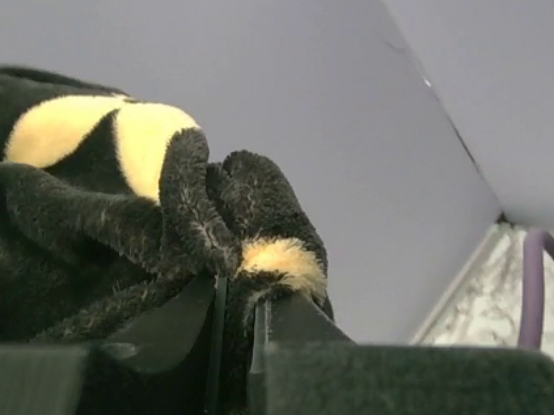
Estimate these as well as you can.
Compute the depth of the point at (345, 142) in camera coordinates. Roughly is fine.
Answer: 81 cm.
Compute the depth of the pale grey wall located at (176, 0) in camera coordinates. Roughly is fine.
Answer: 67 cm.
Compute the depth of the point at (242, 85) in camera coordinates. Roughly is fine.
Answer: 72 cm.
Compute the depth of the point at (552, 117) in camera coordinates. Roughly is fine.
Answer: 75 cm.
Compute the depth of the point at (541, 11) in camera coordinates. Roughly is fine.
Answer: 65 cm.
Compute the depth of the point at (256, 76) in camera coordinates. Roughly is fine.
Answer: 73 cm.
